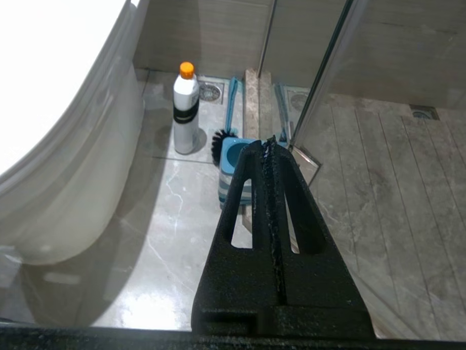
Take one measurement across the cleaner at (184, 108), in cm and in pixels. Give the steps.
Physical span ≈ 6.3 cm
Opposite edges: (173, 108), (198, 108)
Apparent span = 198 - 173 = 25 px
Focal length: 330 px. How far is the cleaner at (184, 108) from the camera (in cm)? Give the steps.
Distance = focal length * physical span / apparent span = 330 * 6.3 / 25 = 83.2 cm
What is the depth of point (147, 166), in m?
0.876
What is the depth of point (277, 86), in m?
1.030
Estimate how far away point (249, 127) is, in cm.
94.5
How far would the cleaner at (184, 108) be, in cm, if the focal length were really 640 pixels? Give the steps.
Distance = focal length * physical span / apparent span = 640 * 6.3 / 25 = 161.3 cm
